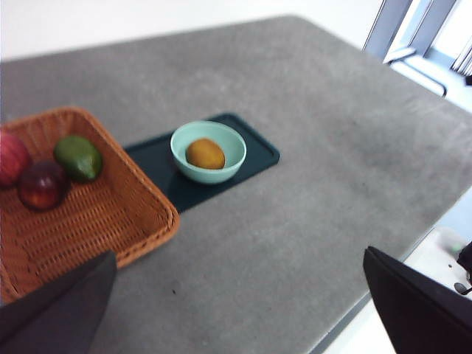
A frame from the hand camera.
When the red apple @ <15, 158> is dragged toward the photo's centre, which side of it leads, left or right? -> right
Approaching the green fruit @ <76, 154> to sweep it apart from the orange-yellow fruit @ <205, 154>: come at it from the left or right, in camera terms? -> right
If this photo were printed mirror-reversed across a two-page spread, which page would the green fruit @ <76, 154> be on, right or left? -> right
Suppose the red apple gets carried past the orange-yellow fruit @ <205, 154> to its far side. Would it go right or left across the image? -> right
